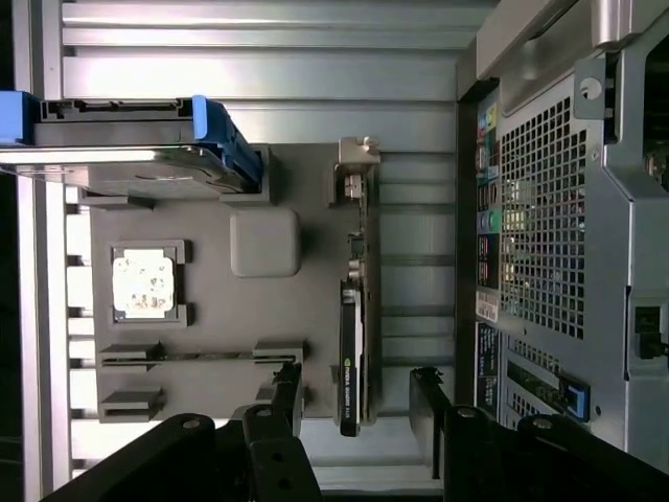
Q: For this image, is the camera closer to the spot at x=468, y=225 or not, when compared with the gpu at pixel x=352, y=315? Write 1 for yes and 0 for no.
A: 0
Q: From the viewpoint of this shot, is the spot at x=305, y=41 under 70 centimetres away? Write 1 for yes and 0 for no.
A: 1
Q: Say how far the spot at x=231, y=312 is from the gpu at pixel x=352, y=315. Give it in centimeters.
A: 11.6 centimetres.
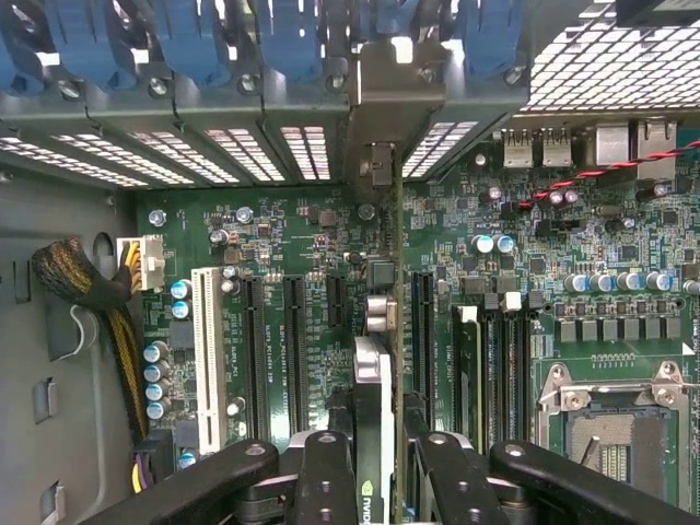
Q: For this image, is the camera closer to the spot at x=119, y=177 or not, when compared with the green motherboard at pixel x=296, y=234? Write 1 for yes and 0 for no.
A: 1
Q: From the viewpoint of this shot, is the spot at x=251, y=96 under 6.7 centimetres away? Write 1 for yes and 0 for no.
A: 0
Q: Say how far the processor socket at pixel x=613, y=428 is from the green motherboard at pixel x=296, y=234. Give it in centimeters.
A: 18.3 centimetres.
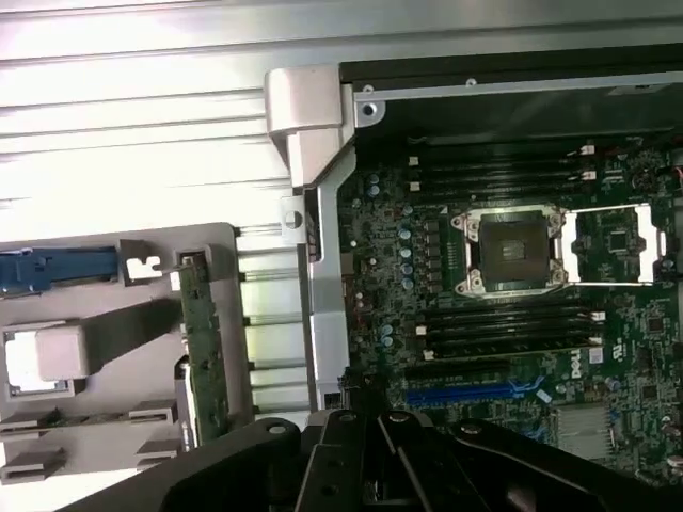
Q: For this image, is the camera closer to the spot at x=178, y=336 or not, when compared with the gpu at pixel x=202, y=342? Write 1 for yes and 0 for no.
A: 0
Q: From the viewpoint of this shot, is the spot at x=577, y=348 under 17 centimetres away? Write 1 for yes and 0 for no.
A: 0
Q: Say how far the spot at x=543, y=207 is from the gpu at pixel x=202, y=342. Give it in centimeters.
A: 29.6 centimetres.
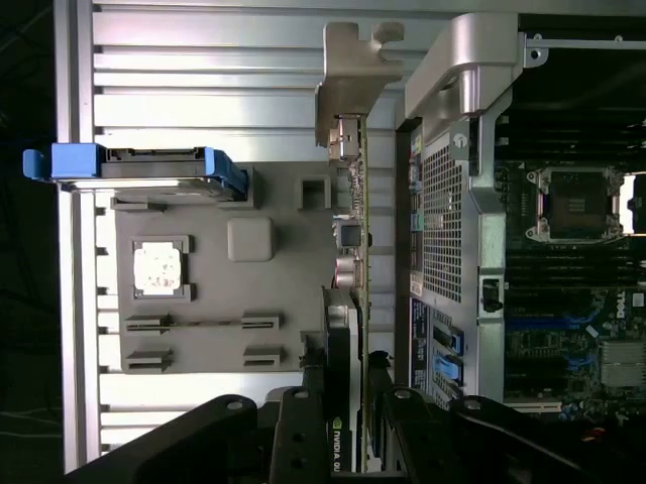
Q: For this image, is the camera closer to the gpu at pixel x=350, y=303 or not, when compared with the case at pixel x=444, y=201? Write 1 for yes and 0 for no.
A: 1
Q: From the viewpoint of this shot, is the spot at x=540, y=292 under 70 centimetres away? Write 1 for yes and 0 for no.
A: 1
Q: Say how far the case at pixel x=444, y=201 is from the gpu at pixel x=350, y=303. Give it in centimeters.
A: 18.0 centimetres.
